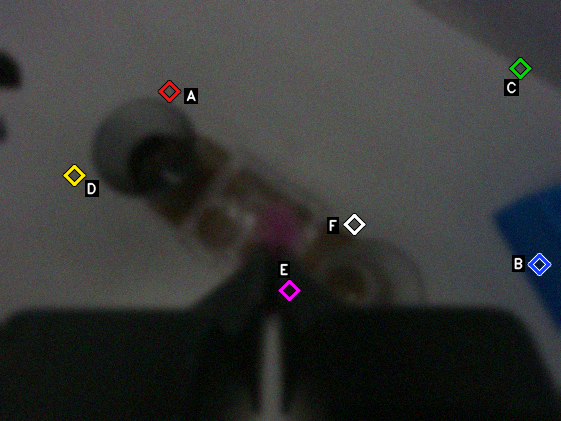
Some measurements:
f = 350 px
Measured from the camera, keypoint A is 42.8 cm away.
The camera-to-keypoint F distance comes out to 39.7 cm.
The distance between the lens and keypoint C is 43.0 cm.
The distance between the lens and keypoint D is 40.9 cm.
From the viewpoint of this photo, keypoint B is 35.7 cm away.
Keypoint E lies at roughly 9.3 cm from the camera.
